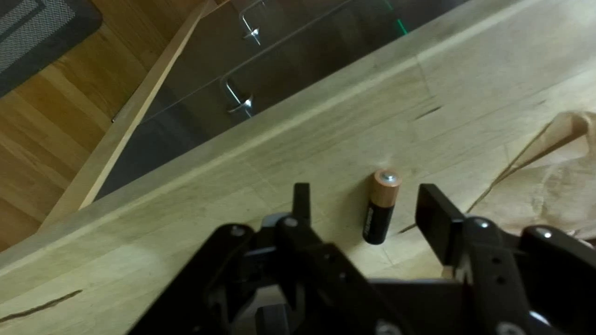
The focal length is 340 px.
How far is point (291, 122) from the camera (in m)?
0.163
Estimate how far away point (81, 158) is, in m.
1.288
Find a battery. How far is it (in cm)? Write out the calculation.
Pixel: (385, 178)
Endpoints: (368, 204), (393, 208)
Size in pixels = sqrt((393 - 368)^2 + (208 - 204)^2) = 25 px
Physical size ≈ 1.3 cm
Depth = focal length * physical size / size in pixels = 340 * 1.3 / 25 = 17.7 cm
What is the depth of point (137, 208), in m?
0.189
